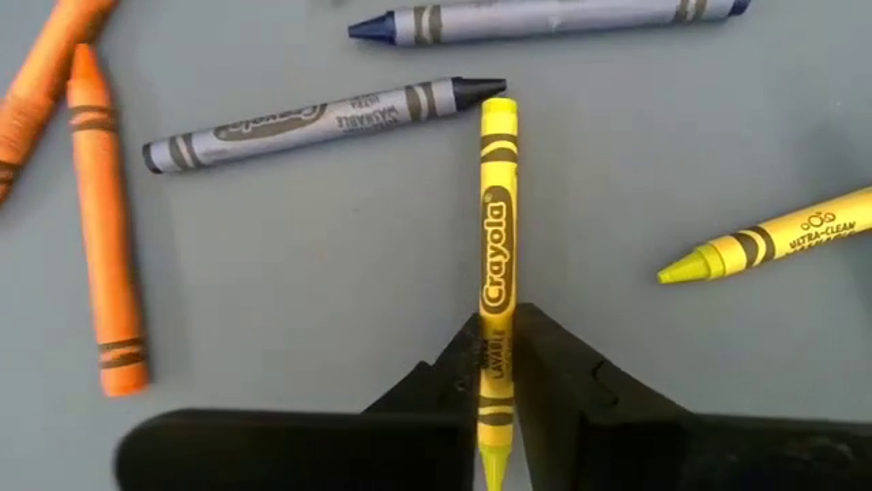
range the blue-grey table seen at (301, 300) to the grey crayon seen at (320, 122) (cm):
4.2
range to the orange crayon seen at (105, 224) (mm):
105
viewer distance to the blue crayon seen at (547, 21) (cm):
9.8
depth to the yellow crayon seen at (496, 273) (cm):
9.3
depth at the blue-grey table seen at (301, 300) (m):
0.106
